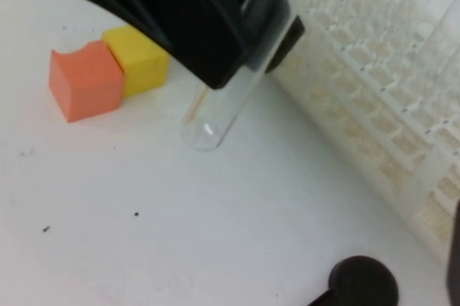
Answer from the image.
how far away is the yellow block from the camera in this shot
(in inches) Use a full sentence. From the lens, the yellow block is about 16 inches away.
How wide do my fingers need to spread to hold the orange cube at column 86, row 75, in inches? Use a full sentence. From the image, the width of the orange cube at column 86, row 75 is estimated at 2 inches.
depth of the orange cube at column 86, row 75
(in inches) Use a full sentence. The orange cube at column 86, row 75 lies at roughly 15 inches from the camera.
